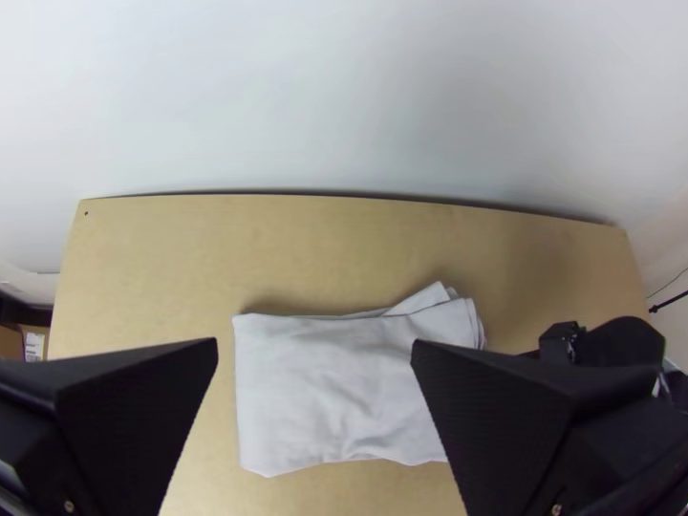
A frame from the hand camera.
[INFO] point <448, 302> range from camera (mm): 429
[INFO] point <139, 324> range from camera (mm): 359
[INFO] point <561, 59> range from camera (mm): 281
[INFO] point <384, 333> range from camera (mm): 417
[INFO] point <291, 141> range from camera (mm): 398
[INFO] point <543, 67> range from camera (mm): 296
